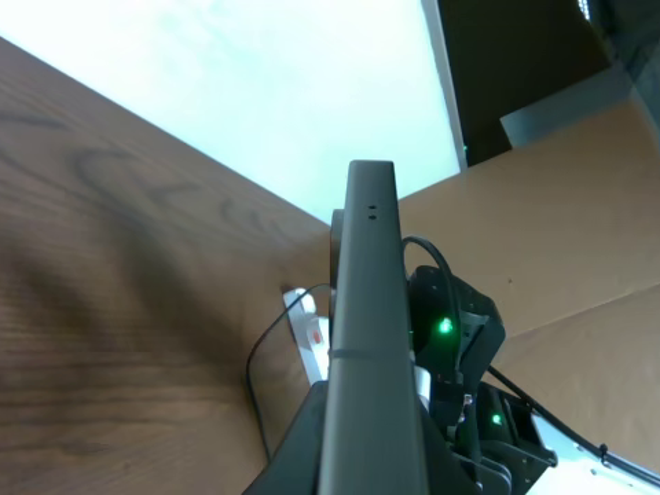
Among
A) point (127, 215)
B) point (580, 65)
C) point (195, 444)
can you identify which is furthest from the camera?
point (580, 65)

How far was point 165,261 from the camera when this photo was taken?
49.5 centimetres

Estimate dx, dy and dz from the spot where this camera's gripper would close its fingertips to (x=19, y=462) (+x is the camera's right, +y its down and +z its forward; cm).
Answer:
(-19.6, 9.7, 19.5)

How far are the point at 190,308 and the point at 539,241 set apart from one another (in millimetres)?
759

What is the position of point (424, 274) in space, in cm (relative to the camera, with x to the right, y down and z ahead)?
(6.6, 1.9, 30.6)

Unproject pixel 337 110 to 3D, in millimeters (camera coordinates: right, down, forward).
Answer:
(13, -206, 675)

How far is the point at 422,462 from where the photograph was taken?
6.0 centimetres

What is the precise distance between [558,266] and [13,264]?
92.4cm

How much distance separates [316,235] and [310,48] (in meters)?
0.540

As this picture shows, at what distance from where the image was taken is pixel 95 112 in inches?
19.22

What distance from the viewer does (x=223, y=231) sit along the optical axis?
0.639m

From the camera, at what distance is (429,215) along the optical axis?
3.466ft

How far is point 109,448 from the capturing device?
1.133ft

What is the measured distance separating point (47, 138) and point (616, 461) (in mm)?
534

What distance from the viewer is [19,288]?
1.100 ft

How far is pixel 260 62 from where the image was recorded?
0.531 m

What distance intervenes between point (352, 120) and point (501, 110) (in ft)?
1.769

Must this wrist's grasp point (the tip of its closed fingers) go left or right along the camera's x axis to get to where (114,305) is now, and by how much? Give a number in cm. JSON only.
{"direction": "left", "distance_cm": 19.4}

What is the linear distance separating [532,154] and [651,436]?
2.071 feet

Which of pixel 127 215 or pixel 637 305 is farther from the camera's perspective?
pixel 637 305

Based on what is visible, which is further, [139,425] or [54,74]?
[54,74]

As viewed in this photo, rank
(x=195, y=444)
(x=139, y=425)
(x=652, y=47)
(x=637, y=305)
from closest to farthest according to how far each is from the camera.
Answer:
(x=139, y=425), (x=195, y=444), (x=637, y=305), (x=652, y=47)

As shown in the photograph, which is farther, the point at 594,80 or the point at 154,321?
the point at 594,80

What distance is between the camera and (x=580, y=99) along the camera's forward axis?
101.7cm

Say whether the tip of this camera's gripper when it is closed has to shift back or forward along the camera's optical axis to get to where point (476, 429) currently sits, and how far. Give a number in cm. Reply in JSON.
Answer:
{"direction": "forward", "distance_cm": 19.4}

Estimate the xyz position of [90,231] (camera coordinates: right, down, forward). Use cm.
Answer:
(-21.0, -1.4, 41.6)

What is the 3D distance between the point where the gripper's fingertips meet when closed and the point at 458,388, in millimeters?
196
